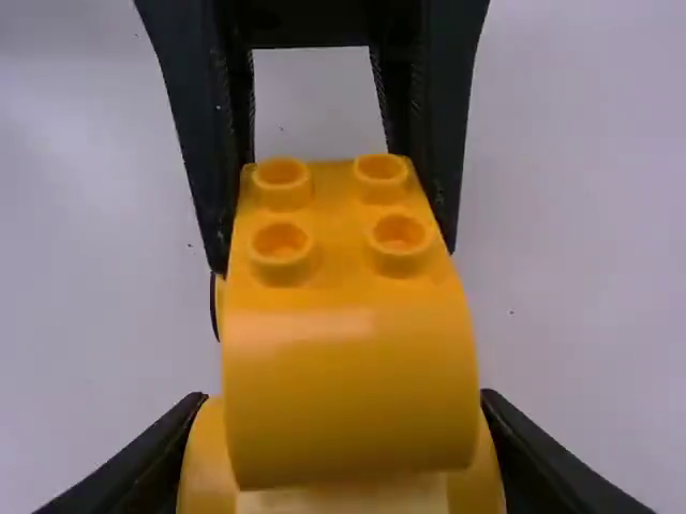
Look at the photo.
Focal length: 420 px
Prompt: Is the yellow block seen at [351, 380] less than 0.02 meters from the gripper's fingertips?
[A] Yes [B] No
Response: B

